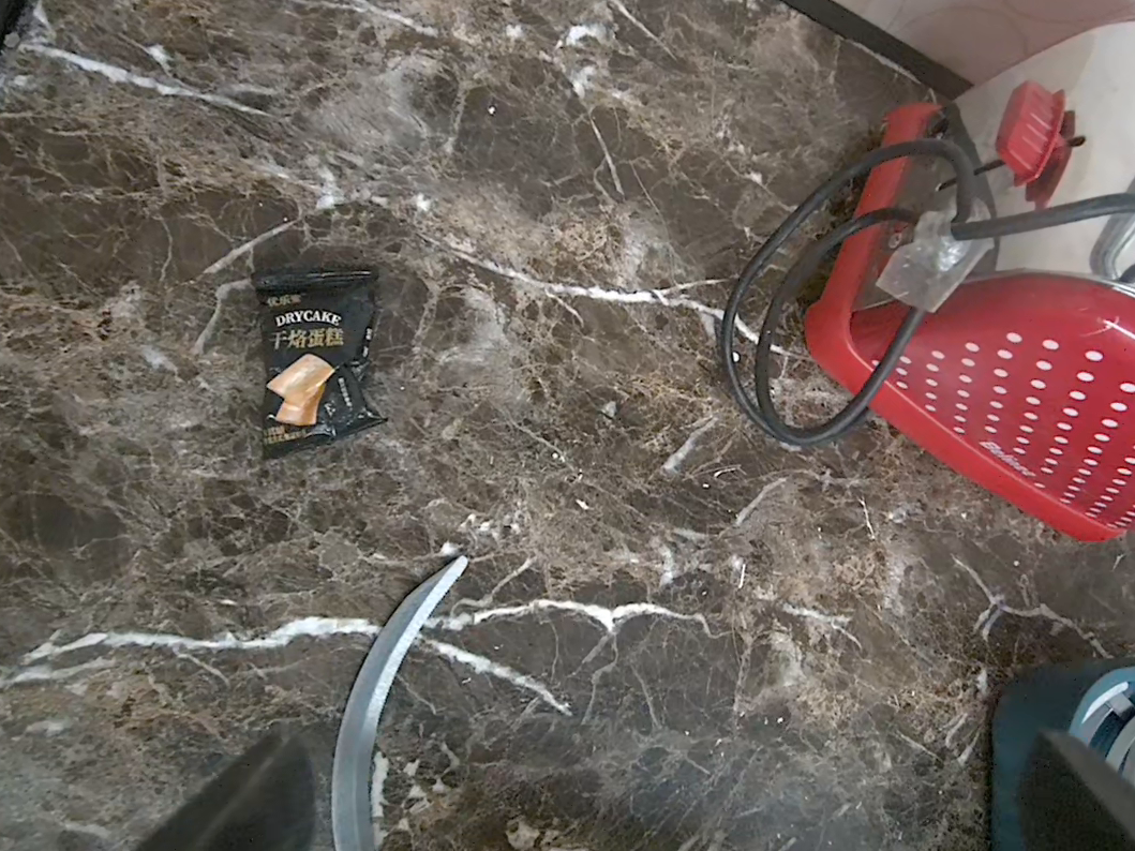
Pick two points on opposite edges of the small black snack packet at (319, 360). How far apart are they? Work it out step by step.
Real size ≈ 7.4 cm
Opposite edges: (314, 271), (324, 442)
Apparent size = sqrt((324 - 314)^2 + (442 - 271)^2) = 171 px
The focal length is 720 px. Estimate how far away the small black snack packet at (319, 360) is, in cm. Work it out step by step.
Depth = focal length * real size / apparent size = 720 * 7.4 / 171 = 31.2 cm
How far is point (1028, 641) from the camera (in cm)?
49.5
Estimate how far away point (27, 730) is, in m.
0.286
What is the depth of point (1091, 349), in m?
0.309
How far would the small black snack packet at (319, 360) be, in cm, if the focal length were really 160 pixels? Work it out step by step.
Depth = focal length * real size / apparent size = 160 * 7.4 / 171 = 6.9 cm
